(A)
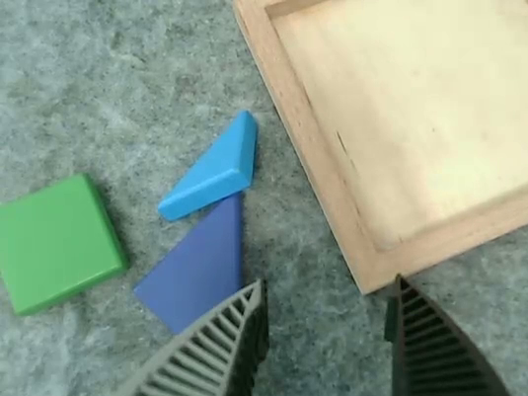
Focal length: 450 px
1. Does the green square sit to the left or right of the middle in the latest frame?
Left
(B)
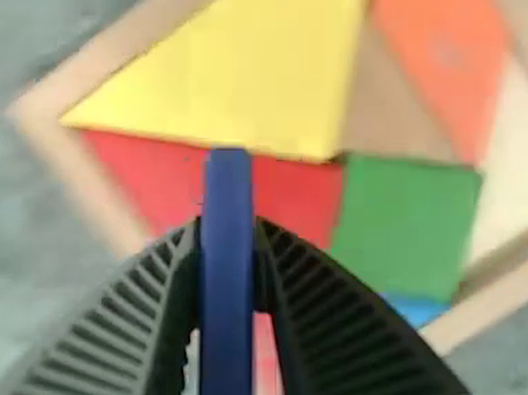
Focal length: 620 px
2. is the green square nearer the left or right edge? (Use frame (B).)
Right
